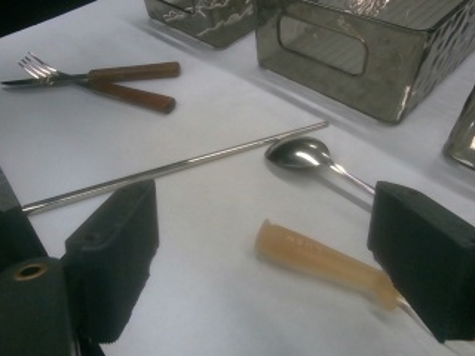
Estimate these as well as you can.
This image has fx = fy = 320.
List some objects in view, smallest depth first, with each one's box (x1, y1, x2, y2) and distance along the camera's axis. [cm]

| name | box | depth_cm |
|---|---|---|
| tan handled tool | [255, 221, 401, 310] | 18.0 |
| metal spoon | [266, 136, 374, 196] | 23.5 |

